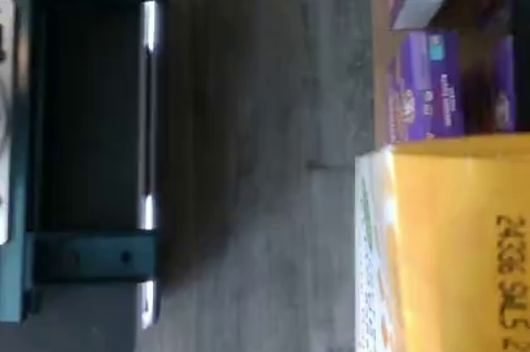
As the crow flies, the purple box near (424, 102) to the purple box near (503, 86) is 3.9 in.
